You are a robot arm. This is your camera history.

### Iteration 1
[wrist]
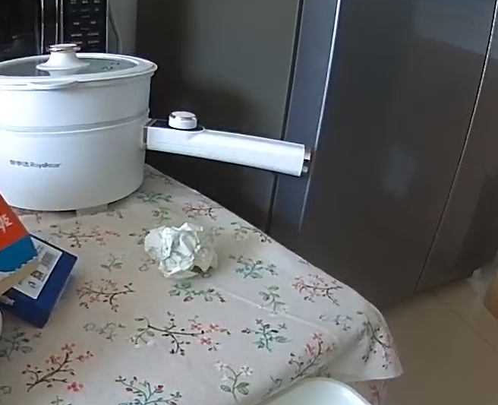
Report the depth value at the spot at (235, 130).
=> 77.8 cm.
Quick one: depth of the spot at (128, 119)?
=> 54.9 cm.
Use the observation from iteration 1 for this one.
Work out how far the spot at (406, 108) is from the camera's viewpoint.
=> 70.9 cm.

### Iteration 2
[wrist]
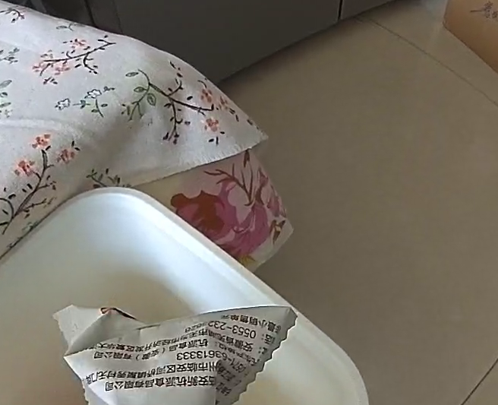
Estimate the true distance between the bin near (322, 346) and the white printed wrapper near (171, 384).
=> 14.9 cm.
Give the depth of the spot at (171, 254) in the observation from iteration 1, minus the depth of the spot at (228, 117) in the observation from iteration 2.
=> 13.3 cm.
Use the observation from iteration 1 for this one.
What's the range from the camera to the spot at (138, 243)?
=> 51.6 cm.
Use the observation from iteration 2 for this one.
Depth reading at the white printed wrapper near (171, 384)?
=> 9.0 cm.
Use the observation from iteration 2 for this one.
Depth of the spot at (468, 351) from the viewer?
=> 49.5 cm.
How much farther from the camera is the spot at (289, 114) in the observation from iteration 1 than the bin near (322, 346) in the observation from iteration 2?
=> 43.8 cm.
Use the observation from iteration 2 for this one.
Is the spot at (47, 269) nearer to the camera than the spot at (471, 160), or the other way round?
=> The spot at (47, 269).
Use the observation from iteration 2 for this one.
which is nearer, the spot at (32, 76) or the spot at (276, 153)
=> The spot at (32, 76).
